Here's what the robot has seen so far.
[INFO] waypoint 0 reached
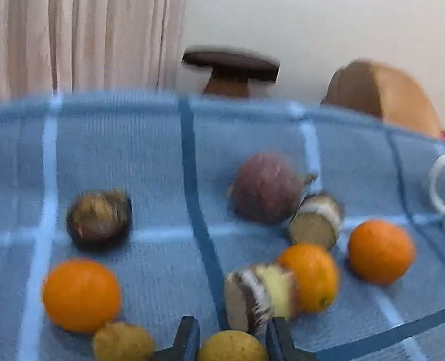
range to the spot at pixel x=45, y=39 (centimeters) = 100
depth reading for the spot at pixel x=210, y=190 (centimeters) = 24
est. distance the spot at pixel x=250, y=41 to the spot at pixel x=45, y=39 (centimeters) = 161
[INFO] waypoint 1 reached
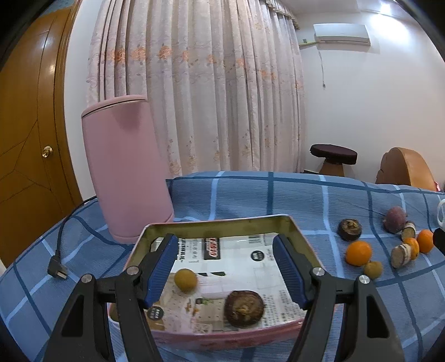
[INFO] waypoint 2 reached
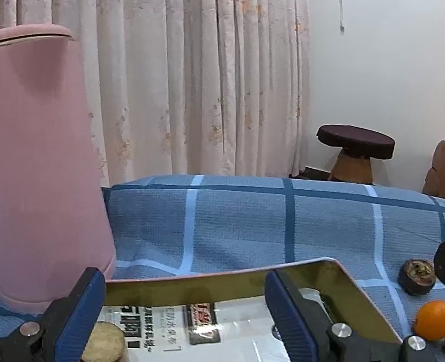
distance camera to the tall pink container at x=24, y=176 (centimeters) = 16
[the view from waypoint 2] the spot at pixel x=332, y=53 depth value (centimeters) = 220
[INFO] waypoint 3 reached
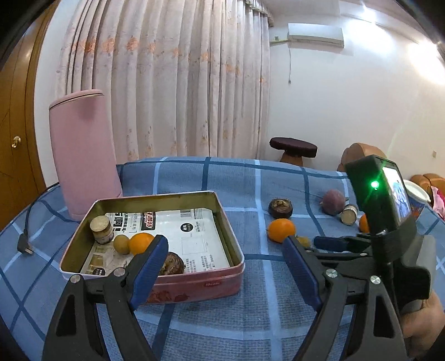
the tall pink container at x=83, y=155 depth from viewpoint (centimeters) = 21
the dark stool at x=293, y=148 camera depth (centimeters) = 183
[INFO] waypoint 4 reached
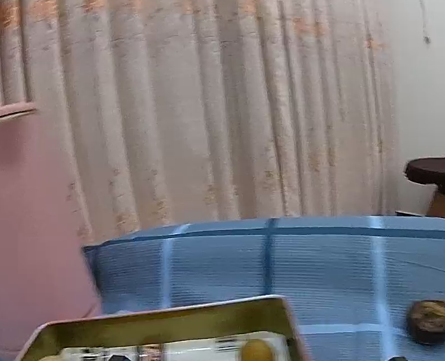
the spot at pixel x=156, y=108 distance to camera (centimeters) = 116
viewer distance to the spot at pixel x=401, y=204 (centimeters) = 237
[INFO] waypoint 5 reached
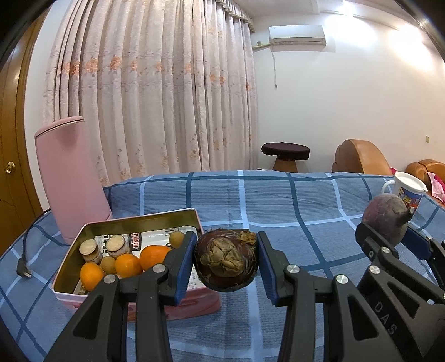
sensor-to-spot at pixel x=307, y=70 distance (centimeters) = 173
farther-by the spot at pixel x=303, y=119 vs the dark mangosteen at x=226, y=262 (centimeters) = 201
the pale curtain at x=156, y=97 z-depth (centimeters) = 98
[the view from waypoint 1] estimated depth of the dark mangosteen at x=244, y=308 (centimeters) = 12
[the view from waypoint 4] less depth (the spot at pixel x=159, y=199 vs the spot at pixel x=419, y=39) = spot at pixel x=159, y=199
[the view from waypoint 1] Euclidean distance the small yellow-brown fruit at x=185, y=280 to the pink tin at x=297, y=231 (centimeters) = 14
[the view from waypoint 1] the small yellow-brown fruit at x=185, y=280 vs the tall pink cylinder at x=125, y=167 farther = tall pink cylinder
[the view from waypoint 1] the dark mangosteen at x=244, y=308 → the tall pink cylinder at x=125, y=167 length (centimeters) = 23
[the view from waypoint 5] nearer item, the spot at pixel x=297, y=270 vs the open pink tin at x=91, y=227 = spot at pixel x=297, y=270
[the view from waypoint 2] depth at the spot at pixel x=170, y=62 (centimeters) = 110
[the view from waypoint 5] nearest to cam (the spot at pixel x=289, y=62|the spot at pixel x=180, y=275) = spot at pixel x=180, y=275
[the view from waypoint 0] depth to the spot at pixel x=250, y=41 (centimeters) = 224
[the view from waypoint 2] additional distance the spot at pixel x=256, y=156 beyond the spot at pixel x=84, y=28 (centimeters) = 115
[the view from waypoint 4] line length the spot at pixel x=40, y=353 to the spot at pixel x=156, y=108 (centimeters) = 102
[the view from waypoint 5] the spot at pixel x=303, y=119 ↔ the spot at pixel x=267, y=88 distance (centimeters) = 69
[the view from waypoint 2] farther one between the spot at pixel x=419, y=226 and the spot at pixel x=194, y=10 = spot at pixel x=194, y=10
